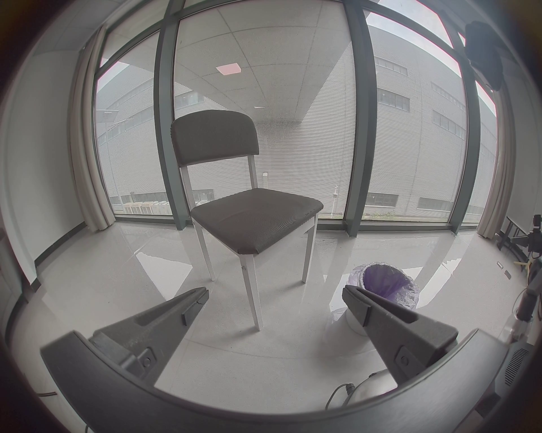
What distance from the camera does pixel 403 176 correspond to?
90.9 cm

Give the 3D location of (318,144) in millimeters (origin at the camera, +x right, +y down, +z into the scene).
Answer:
(323, -501, 917)

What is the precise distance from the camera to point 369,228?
1.088 metres

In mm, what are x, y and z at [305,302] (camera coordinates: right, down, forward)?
(151, 394, 597)

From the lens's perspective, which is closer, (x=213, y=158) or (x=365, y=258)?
(x=213, y=158)

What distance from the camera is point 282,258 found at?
0.866 metres

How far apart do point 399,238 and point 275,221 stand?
124.7 cm

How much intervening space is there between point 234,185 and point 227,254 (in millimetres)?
533

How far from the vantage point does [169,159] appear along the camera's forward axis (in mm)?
911

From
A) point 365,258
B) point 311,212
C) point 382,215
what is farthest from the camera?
point 382,215

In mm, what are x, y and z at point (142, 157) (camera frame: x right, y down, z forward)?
(-1193, -543, 1002)

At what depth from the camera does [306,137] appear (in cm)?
90.8

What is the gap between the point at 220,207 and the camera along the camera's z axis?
0.486 m

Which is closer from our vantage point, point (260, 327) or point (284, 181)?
point (260, 327)

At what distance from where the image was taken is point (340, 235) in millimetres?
1062

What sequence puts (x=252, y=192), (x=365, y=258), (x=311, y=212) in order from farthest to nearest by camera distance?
(x=365, y=258)
(x=252, y=192)
(x=311, y=212)

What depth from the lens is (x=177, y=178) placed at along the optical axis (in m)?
1.030

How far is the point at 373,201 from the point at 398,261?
1.668ft

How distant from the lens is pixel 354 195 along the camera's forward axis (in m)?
0.933

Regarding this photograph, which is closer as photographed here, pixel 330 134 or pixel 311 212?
pixel 311 212

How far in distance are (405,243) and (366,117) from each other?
100.1 cm

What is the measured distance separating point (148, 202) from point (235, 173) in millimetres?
1027

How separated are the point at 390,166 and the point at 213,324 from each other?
4.868 feet
